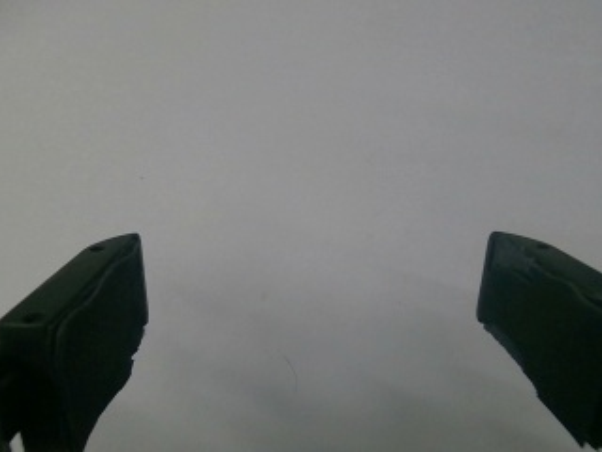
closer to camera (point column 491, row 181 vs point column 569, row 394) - point column 569, row 394
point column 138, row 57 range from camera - 24.6 centimeters
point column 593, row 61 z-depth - 23.6 centimeters
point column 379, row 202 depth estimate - 16.8 centimeters
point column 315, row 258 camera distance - 15.0 centimeters
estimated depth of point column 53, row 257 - 15.0 centimeters
